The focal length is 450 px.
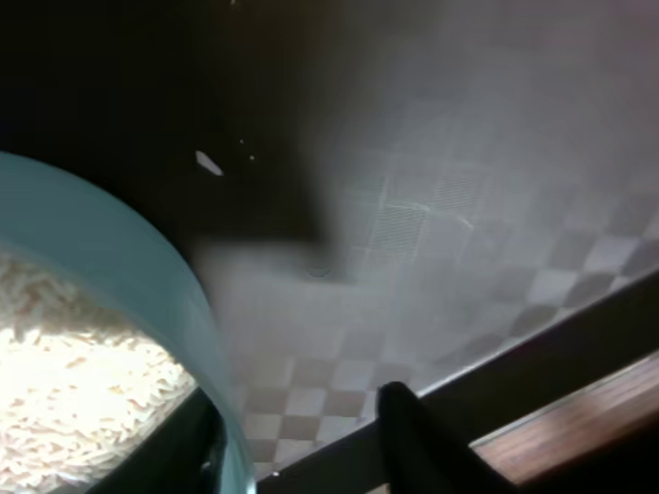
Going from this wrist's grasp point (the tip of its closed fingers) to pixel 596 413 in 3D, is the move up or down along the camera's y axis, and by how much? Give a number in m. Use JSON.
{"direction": "down", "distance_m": 0.026}

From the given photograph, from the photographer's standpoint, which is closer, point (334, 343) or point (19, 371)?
point (19, 371)

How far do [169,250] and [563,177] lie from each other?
9.7 cm

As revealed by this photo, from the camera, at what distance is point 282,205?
10.5 cm

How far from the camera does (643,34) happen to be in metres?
0.097

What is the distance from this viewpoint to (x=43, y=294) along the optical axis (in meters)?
0.091

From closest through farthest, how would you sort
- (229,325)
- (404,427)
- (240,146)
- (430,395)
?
(404,427)
(240,146)
(229,325)
(430,395)

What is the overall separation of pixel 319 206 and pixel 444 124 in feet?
0.110

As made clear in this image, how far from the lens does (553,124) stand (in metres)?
0.104

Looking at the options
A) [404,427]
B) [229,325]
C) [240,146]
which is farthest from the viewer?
[229,325]

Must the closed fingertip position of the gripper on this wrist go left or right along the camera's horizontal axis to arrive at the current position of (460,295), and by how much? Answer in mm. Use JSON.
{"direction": "right", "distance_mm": 43}

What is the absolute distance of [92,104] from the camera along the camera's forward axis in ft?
0.287

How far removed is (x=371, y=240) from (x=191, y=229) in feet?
0.145

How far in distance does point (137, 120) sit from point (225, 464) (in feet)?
0.247

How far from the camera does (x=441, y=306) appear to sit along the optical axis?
12.7 centimetres

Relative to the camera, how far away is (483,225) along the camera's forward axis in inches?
4.55

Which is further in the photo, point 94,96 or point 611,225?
point 611,225

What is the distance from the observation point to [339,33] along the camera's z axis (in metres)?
0.088

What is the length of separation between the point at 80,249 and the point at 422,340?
0.095 m

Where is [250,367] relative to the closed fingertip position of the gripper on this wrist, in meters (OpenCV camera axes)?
(-0.016, 0.001, 0.033)

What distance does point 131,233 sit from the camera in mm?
91

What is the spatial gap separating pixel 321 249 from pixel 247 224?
2.0 centimetres

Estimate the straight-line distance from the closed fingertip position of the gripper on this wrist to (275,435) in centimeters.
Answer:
5.7

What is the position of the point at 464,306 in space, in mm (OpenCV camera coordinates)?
(38, 17, 128)

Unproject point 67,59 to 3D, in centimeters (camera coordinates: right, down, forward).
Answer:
(-5.1, -3.6, 8.3)

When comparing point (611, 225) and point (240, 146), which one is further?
point (611, 225)

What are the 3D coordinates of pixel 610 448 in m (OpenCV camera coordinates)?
(0.108, 0.077, 0.177)
